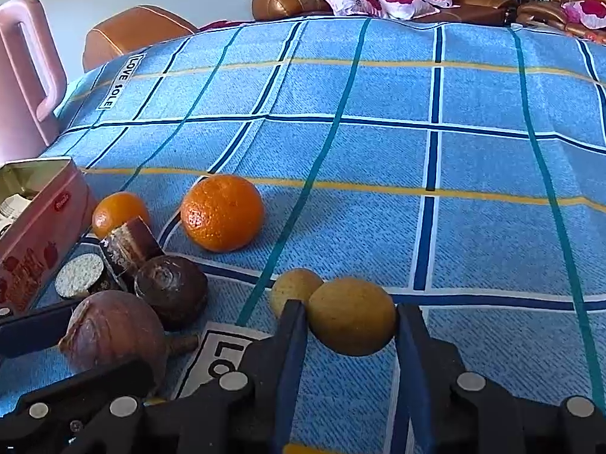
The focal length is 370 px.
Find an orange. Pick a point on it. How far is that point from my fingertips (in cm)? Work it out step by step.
Where the fingertips would meet: at (350, 316), depth ≈ 12.9 cm
Orange: at (221, 211), depth ≈ 18.3 cm
Forward = object depth - fingertip depth = 18.3 - 12.9 = 5.4 cm
Right of the fingertips ≈ -6.6 cm
Down from the fingertips ≈ -3.8 cm
Distance = √(forward² + right² + down²) = √(5.4² + (-6.6)² + (-3.8)²) = 9.3 cm
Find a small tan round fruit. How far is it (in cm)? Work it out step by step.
Position in the image: (351, 315)
Edge pixels: (308, 316), (396, 316)
Apparent size = 396 - 308 = 88 px
Physical size ≈ 2.8 cm
Distance from the camera = focal length × physical size / apparent size = 370 × 2.8 / 88 = 11.8 cm
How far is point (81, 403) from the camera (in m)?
0.08
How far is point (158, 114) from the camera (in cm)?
34.4
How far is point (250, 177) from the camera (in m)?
0.25
